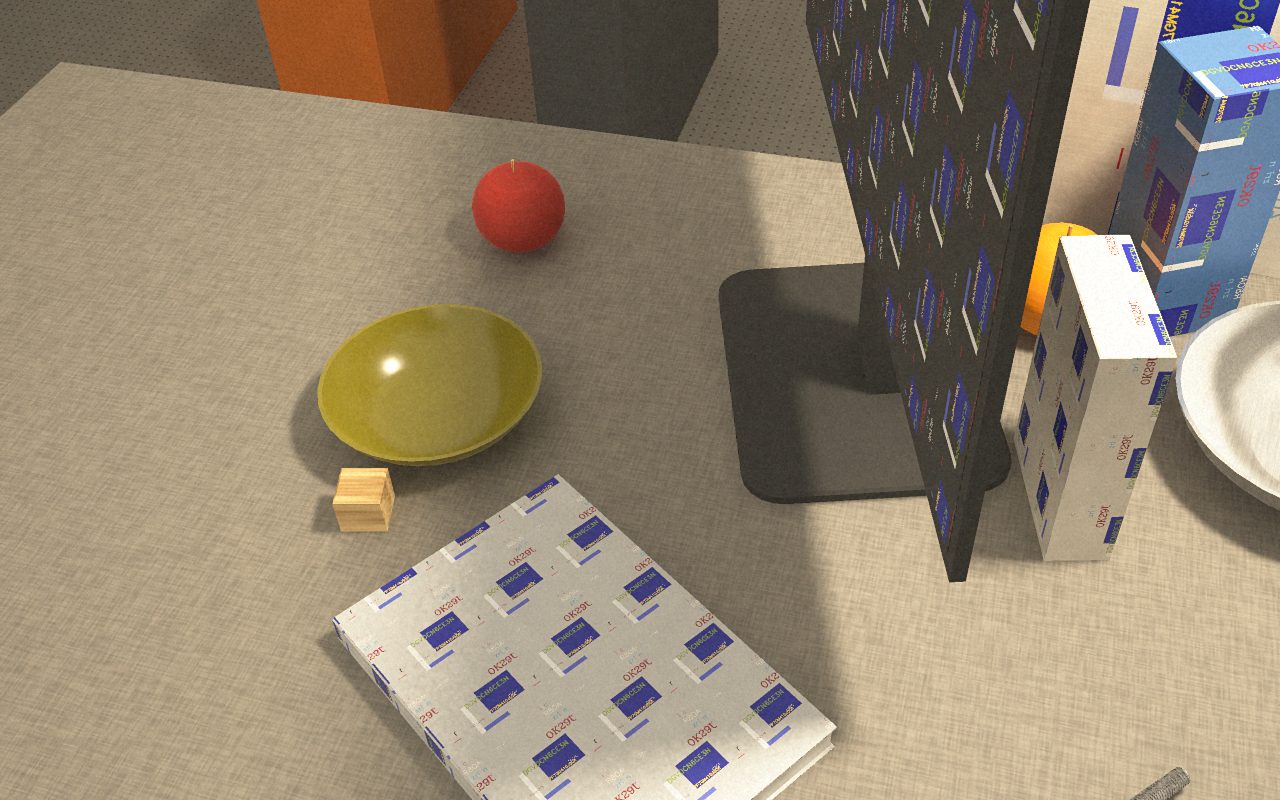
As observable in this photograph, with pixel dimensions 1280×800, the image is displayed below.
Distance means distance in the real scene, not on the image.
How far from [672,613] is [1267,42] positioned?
50.4cm

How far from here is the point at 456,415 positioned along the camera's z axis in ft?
2.92

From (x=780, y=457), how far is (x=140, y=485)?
41.3cm

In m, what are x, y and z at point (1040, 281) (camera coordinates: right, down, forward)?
(0.263, -0.078, 0.875)

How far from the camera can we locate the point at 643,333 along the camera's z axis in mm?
944

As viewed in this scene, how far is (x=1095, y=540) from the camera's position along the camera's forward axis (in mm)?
772

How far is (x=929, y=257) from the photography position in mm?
632

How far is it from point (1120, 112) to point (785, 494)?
1.192 feet

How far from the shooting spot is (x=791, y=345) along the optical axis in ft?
3.00

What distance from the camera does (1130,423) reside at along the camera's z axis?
703mm

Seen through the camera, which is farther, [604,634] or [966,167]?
[604,634]

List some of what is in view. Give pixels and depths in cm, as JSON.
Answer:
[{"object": "book", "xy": [577, 668], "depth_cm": 72.5}, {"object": "box", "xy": [1091, 395], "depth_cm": 68.9}]

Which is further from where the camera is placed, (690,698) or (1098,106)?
(1098,106)

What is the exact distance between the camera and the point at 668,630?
0.74 meters

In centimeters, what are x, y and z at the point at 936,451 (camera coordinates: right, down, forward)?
(14.3, 2.5, 64.2)

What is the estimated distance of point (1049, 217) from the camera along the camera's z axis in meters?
0.99

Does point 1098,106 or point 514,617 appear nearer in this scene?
point 514,617

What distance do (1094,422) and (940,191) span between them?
180 millimetres
